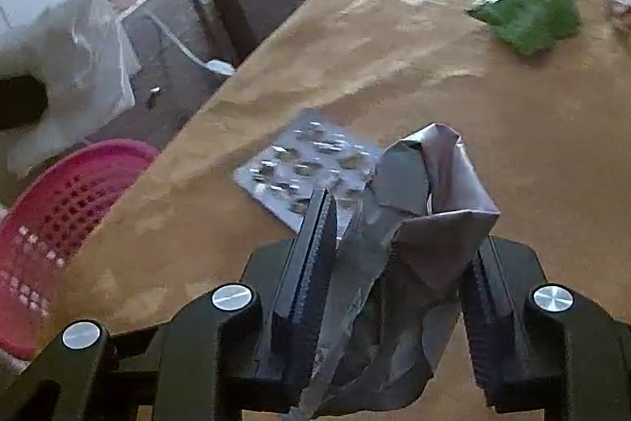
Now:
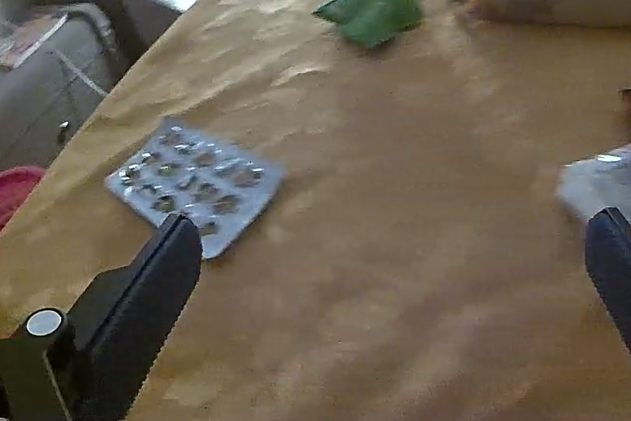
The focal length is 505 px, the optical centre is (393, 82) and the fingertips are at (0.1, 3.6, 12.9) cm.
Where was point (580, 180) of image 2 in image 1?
out of view
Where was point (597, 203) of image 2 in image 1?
out of view
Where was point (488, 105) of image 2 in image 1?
out of view
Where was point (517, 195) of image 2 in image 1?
out of view
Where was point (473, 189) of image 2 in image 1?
out of view
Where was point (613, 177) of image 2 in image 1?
out of view
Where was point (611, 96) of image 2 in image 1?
out of view
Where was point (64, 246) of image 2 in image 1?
[181, 241]
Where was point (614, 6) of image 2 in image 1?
out of view
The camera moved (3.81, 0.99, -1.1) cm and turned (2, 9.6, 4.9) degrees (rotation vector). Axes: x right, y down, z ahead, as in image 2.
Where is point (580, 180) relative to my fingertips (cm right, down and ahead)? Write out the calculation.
In image 1: out of view, so can't triangulate
Depth by eye ≈ 17.5 cm
Right of the camera ≈ 6.9 cm
Down from the camera ≈ 3.6 cm
Offset = (right, down, depth) - fingertips = (6.9, 3.6, 17.5) - (0.1, 3.6, 12.9) = (6.8, 0.0, 4.6) cm
Would the fingertips close on that exact spot? no
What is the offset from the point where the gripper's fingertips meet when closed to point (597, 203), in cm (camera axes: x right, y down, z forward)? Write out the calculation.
In image 1: out of view, so can't triangulate
Depth by eye ≈ 16.6 cm
Right of the camera ≈ 7.3 cm
Down from the camera ≈ 4.3 cm
Offset = (right, down, depth) - fingertips = (7.3, 4.3, 16.6) - (0.1, 3.6, 12.9) = (7.2, 0.7, 3.7) cm
Would the fingertips close on that exact spot? no
